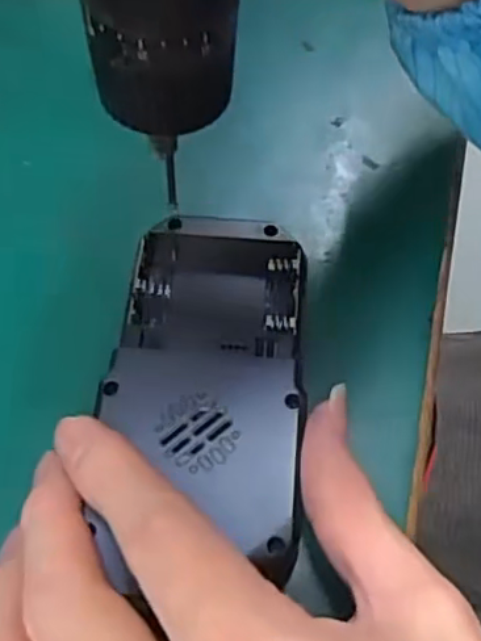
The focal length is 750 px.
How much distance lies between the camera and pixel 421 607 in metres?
0.171

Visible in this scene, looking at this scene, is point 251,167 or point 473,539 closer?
point 251,167

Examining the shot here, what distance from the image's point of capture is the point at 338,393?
0.207 meters

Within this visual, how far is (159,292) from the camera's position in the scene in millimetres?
232

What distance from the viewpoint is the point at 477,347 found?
40.4cm

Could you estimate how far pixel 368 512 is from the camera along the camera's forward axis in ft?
0.622

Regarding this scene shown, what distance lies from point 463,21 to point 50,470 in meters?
0.155

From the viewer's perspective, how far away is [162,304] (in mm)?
230

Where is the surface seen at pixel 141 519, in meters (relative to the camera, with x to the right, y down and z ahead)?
(-0.021, 0.044, 0.167)

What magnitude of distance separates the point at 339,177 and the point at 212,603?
166 mm

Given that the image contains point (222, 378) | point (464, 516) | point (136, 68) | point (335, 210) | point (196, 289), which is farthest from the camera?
point (464, 516)

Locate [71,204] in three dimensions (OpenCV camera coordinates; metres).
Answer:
(-0.061, -0.042, 0.276)

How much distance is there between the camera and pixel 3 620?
0.170 m

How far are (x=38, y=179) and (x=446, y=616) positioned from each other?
197mm

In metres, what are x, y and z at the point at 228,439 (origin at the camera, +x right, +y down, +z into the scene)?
(-0.003, 0.032, 0.203)

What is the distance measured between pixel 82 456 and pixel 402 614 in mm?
85

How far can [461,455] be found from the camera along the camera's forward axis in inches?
14.28

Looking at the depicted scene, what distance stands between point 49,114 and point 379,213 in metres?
0.123

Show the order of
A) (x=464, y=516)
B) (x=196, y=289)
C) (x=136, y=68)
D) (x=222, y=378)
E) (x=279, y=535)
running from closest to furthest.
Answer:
(x=136, y=68), (x=279, y=535), (x=222, y=378), (x=196, y=289), (x=464, y=516)

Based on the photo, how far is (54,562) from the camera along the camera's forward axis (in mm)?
167

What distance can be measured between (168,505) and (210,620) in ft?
0.106

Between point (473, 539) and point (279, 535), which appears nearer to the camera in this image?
point (279, 535)

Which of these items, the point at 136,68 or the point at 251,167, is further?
the point at 251,167
